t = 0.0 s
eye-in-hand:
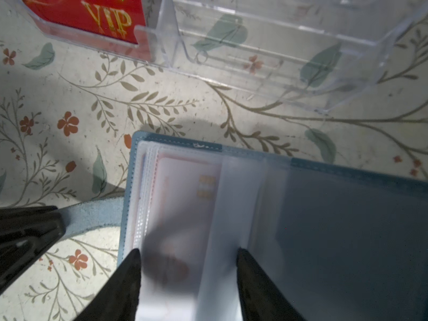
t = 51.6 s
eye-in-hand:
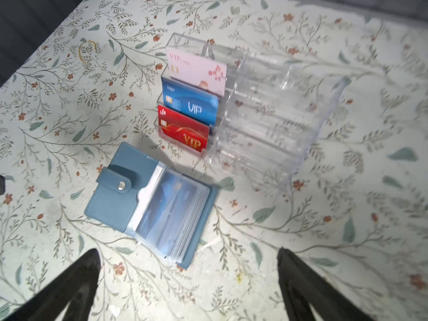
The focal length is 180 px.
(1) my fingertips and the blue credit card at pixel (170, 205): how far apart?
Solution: about 5.6 inches
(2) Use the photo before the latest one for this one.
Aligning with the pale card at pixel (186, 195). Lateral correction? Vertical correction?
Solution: left: 0.0 inches, up: 1.2 inches
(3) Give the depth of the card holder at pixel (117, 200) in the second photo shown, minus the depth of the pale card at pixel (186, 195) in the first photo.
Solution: 6.1 inches
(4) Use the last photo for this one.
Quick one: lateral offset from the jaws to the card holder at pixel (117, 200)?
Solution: left: 3.7 inches
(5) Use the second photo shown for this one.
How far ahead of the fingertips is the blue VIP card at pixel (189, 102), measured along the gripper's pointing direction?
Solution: about 7.3 inches
